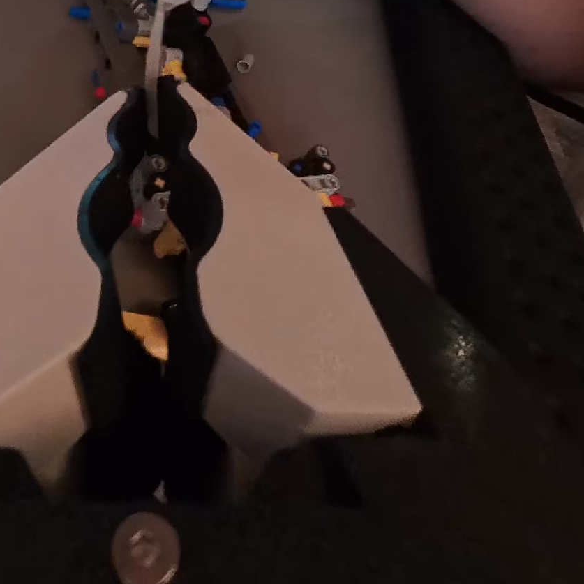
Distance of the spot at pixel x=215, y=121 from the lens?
11.1 centimetres
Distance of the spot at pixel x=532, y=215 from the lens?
31.5 centimetres
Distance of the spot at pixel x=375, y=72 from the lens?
34.0 centimetres
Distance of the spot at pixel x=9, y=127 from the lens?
18.6 centimetres
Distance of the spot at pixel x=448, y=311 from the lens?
8.8 centimetres
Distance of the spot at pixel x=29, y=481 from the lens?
5.9 centimetres
